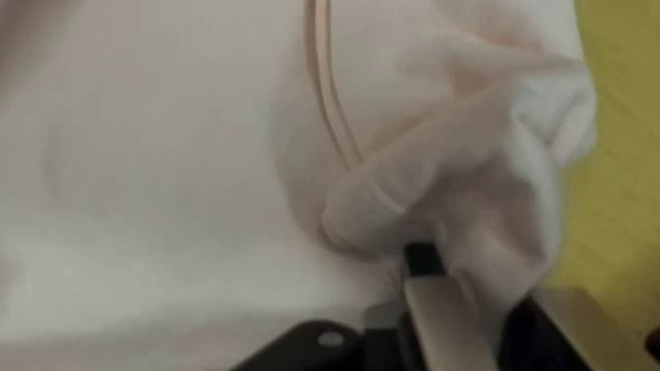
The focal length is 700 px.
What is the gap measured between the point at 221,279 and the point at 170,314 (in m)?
0.014

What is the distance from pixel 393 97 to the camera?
0.166 meters

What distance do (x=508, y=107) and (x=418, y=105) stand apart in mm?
30

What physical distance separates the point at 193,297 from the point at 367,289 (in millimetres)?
42

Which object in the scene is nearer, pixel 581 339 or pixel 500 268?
pixel 581 339

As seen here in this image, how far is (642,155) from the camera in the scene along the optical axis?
0.212 m

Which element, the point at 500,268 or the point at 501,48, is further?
the point at 501,48

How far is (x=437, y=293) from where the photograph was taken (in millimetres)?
124

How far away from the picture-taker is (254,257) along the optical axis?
16.7 cm

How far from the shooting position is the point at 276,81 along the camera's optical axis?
0.546ft

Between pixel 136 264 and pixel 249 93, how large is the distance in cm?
4.8

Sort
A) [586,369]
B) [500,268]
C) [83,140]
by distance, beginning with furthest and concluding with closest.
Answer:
[83,140] → [500,268] → [586,369]

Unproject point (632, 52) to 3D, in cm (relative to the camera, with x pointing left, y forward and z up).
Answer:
(-8.9, 20.5, 3.9)

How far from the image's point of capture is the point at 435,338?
10.8 centimetres

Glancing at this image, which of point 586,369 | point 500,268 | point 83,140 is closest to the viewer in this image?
point 586,369

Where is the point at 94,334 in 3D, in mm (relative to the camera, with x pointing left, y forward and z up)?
(54, 159, -34)

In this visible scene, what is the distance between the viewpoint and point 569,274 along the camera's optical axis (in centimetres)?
21.0

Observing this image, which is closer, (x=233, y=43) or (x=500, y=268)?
(x=500, y=268)

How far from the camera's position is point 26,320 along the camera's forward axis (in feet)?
0.511

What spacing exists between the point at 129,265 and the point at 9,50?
0.054 m

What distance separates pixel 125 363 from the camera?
0.522 feet

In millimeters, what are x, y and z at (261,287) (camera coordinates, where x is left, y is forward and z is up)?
(16, 167, -25)

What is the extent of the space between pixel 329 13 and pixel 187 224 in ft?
0.197
